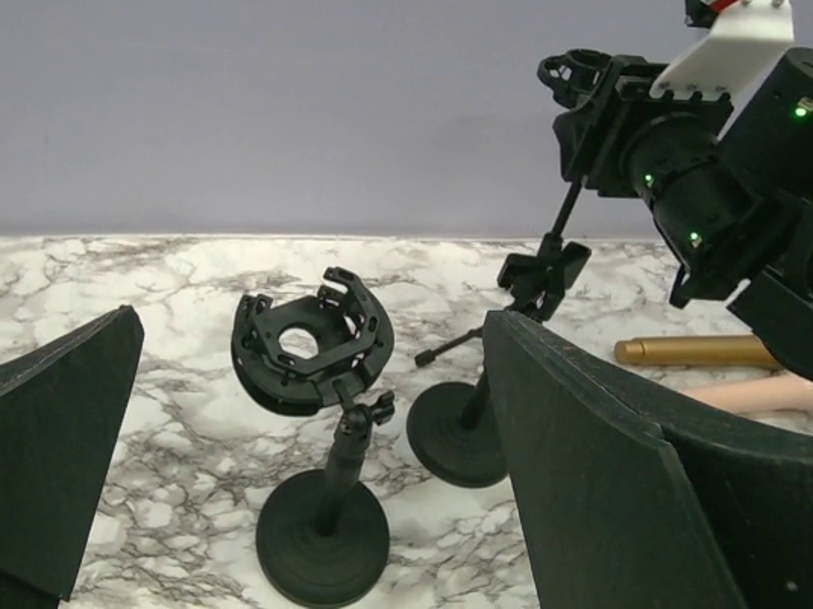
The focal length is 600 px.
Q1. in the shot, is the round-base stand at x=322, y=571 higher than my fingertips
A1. no

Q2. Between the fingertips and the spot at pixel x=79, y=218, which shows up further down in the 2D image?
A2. the fingertips

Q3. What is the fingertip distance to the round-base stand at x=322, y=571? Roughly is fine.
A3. 15 inches

